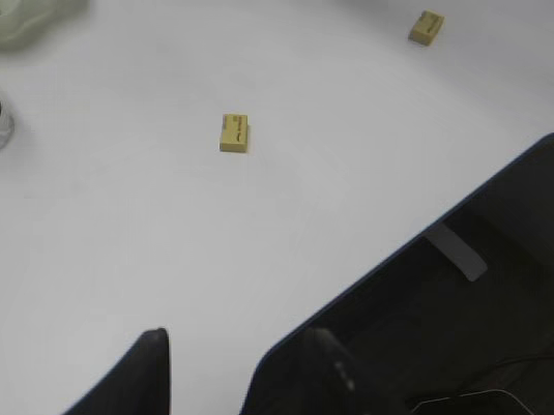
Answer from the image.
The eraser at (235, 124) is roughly 21 millimeters across.
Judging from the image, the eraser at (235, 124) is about 33 millimeters long.
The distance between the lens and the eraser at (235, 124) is 421 millimeters.
